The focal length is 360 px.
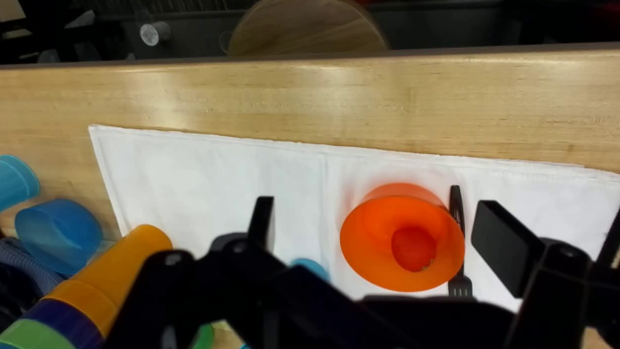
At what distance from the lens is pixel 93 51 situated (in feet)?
4.853

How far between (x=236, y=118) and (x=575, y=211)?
1.162 ft

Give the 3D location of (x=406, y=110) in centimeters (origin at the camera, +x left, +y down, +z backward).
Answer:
(-9.2, -6.2, -34.9)

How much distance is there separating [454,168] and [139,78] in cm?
35.4

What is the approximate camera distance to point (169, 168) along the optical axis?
0.458 m

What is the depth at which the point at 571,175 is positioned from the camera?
33.6 cm

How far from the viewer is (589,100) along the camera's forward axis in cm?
30.4

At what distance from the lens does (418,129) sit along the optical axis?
355mm

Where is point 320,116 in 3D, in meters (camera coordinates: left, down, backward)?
(-0.011, -0.060, -0.375)

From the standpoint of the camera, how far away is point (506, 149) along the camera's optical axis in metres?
0.341

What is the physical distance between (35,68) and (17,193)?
0.640 feet

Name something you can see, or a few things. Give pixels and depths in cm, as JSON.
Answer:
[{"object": "orange bowl", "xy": [361, 242], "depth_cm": 40.3}, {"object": "white cloth", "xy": [215, 178], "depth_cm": 44.8}, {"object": "wooden table", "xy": [239, 103], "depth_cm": 39.3}]

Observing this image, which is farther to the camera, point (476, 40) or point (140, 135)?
point (476, 40)

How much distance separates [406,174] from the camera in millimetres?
379

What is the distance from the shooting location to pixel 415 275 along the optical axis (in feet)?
1.274

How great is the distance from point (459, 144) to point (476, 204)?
2.72 inches

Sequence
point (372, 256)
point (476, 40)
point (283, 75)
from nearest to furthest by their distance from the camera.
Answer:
point (283, 75) → point (372, 256) → point (476, 40)

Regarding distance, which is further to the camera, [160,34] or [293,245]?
[160,34]
